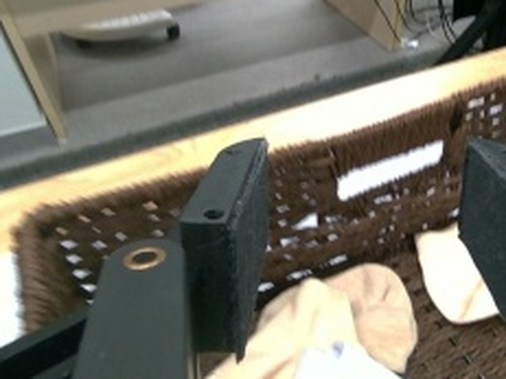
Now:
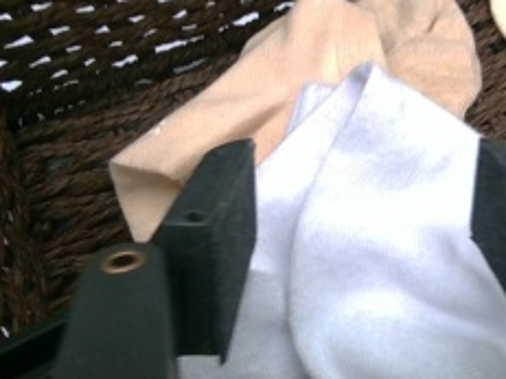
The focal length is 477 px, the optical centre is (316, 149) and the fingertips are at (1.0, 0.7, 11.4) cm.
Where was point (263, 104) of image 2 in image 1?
[279, 359]
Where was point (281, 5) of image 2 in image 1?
[289, 276]
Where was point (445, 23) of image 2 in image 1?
[393, 294]
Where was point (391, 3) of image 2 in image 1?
[358, 278]
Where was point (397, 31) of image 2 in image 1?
[363, 300]
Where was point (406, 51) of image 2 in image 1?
[368, 316]
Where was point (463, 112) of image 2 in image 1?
[404, 361]
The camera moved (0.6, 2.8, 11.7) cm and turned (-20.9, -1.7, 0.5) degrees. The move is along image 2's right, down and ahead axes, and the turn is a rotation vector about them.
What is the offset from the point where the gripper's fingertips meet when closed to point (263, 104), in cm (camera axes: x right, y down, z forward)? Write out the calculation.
In image 1: (279, 359)
Lens distortion: small
Corrected for the turn = (279, 359) rotated by (20.9, 1.7, -0.5) degrees = (297, 173)
Shift in y = 173 − 104 = 69 px
Pixels from centre = 173 − 149 = 24 px
Depth = (focal length × move down − pixels from centre × move ahead) / shift = (477 × 2.8 − 24 × 11.7) / 69 = (1335.6 − 280.8) / 69 = 1054.8 / 69 = 15.3 cm
Right of the camera = (x − centre x) × depth / focal length = (263 − 316) × 15.3 / 477 = -1.7 cm
Down from the camera = (y − centre y) × depth / focal length = (104 − 149) × 15.3 / 477 = -1.4 cm
Offset = (right, down, depth) − fingertips = (-1.7, -1.4, 15.3) − (1.0, 0.7, 11.4) = (-2.7, -2.1, 3.9) cm
Is that point where the fingertips would close? no
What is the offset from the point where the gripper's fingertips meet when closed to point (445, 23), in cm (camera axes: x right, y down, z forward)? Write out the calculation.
In image 1: (393, 294)
Lens distortion: small
Corrected for the turn = (393, 294) rotated by (20.9, 1.7, -0.5) degrees = (405, 115)
Shift in y = 115 − 23 = 92 px
Pixels from centre = 115 − 149 = -34 px
Depth = (focal length × move down − pixels from centre × move ahead) / shift = (477 × 2.8 − (-34) × 11.7) / 92 = (1335.6 − (-397.8)) / 92 = 1733.4 / 92 = 18.8 cm
Right of the camera = (x − centre x) × depth / focal length = (445 − 316) × 18.8 / 477 = 5.1 cm
Down from the camera = (y − centre y) × depth / focal length = (23 − 149) × 18.8 / 477 = -5.0 cm
Offset = (right, down, depth) − fingertips = (5.1, -5.0, 18.8) − (1.0, 0.7, 11.4) = (4.1, -5.7, 7.4) cm
Is that point where the fingertips would close? no
